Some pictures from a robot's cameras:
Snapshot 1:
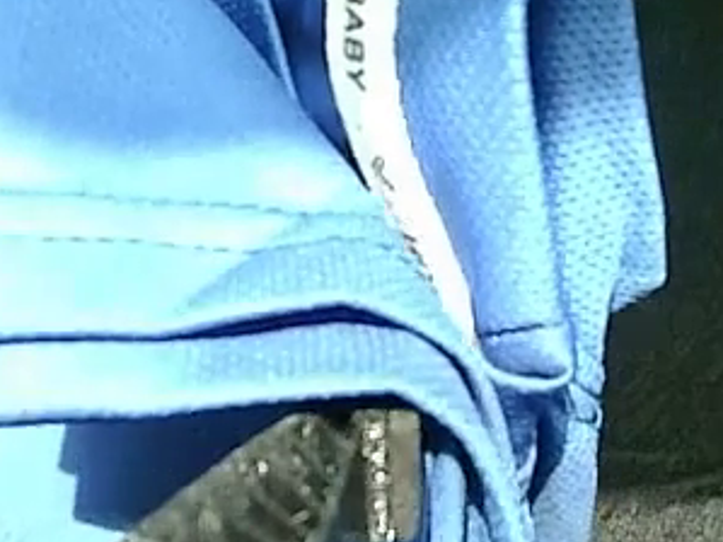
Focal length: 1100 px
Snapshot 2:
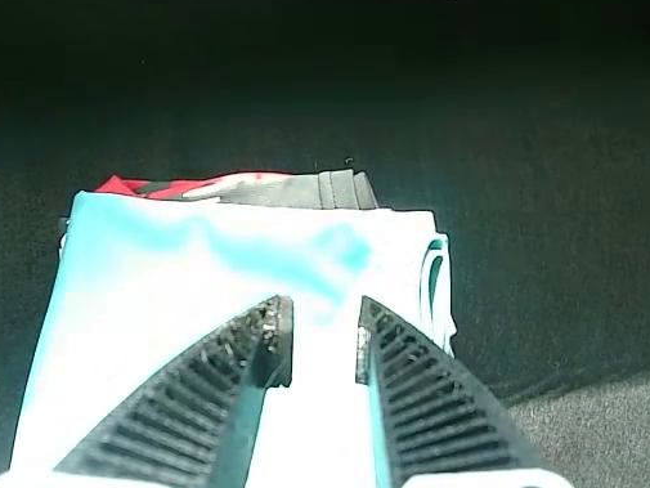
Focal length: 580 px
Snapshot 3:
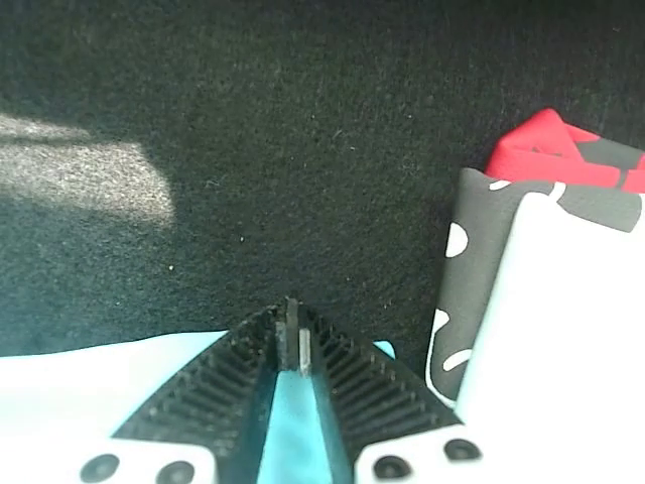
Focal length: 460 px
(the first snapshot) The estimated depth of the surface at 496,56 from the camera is 14.7 cm.
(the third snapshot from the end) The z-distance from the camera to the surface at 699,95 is 28.1 cm.
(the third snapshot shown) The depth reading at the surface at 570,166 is 13.9 cm.
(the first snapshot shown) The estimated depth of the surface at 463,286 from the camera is 15.7 cm.
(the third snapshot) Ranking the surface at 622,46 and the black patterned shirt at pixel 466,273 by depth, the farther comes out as the surface at 622,46.
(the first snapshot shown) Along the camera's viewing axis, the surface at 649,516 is 28.1 cm out.
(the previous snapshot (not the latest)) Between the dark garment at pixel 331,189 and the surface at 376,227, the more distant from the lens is the dark garment at pixel 331,189.
